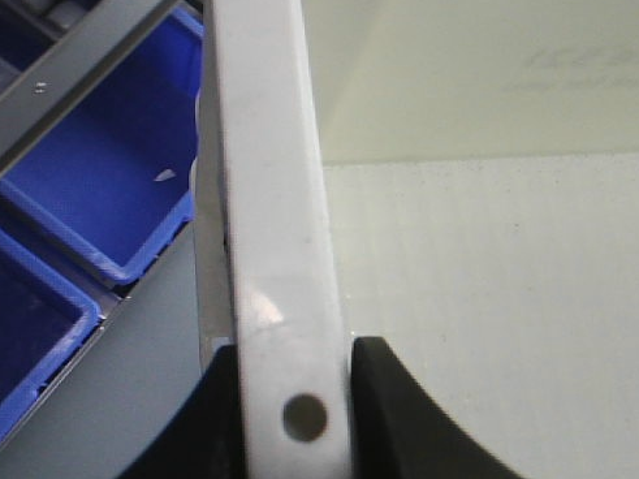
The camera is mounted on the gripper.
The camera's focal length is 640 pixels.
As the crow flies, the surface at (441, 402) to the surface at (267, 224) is 23.3cm.
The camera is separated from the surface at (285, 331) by 9.2cm.
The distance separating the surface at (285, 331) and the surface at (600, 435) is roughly 28.2cm.
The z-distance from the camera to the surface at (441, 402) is 30.8cm.
